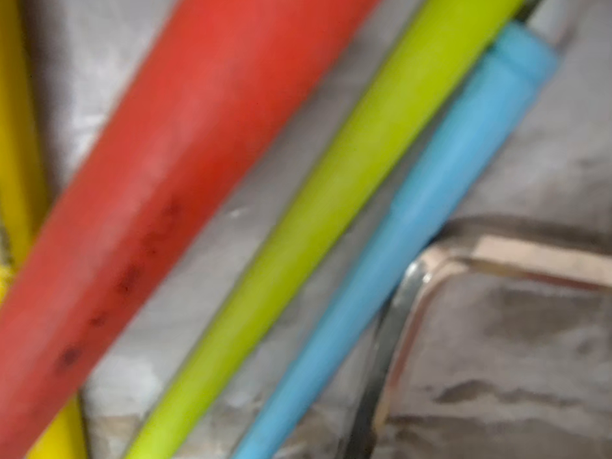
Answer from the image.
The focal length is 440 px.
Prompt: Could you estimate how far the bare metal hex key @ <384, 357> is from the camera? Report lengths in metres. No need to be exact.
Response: 0.07 metres

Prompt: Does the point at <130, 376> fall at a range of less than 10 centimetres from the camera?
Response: Yes

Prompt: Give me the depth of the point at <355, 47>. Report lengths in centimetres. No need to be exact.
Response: 5 centimetres

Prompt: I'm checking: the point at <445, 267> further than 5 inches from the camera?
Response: No

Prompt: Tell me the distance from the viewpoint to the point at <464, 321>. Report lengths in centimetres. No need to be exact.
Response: 7 centimetres

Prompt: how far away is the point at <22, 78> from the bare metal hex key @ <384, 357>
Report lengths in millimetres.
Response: 60 millimetres

